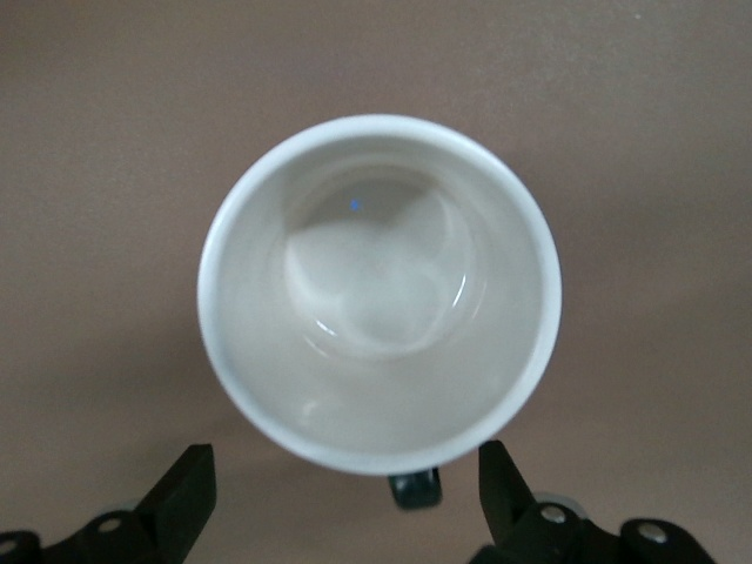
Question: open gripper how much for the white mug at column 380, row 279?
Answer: about 11.1 cm

